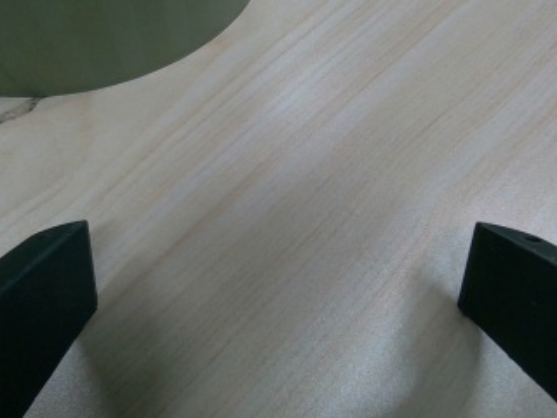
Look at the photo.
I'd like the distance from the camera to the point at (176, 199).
Roughly 10.9 centimetres from the viewpoint.

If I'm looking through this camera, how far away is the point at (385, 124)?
12.7 centimetres.

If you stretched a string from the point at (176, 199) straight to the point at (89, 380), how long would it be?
My estimate is 5.2 centimetres.

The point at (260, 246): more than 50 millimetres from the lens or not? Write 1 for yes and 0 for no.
1

